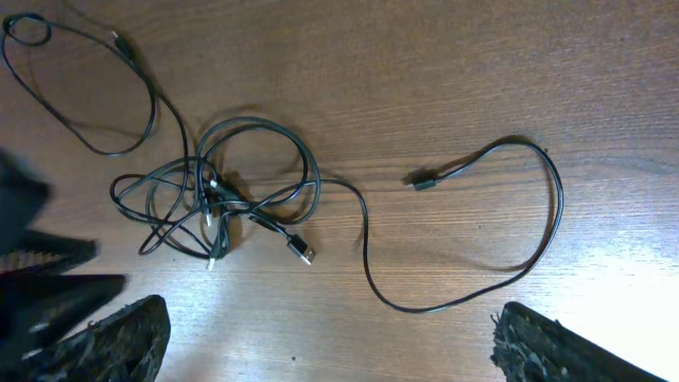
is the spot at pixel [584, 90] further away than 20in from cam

no

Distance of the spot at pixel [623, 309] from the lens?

From where the picture was taken, the spot at pixel [623, 309] is about 25.5cm away.

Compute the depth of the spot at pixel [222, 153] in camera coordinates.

From where the picture was taken, the spot at pixel [222, 153] is about 33.0cm away.

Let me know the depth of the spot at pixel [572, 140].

The spot at pixel [572, 140] is at a depth of 24.1cm.

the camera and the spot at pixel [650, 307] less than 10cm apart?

no

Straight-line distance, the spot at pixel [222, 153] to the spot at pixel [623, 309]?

The 3D distance between the spot at pixel [222, 153] and the spot at pixel [623, 309] comes to 35.5cm.

